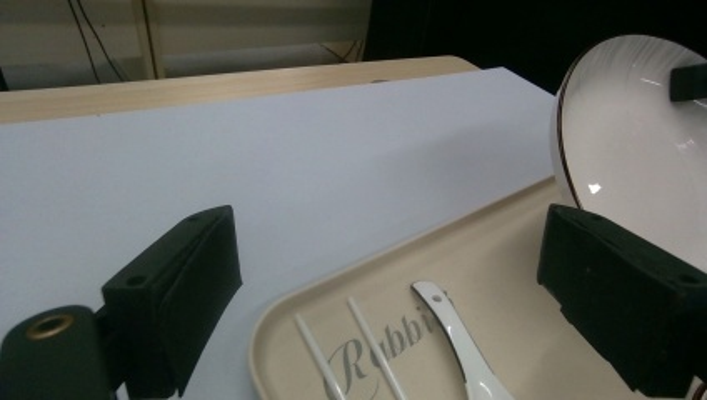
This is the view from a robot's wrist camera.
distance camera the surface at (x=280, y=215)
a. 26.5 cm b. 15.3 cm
a.
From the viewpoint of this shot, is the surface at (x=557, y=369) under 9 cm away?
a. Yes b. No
b.
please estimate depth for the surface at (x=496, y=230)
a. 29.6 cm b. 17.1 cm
a.
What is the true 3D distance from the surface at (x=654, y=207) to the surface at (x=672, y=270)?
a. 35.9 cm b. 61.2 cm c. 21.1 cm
c.
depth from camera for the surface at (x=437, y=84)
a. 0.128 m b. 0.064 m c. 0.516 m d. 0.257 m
c.
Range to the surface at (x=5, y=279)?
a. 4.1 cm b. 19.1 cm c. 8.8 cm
b.
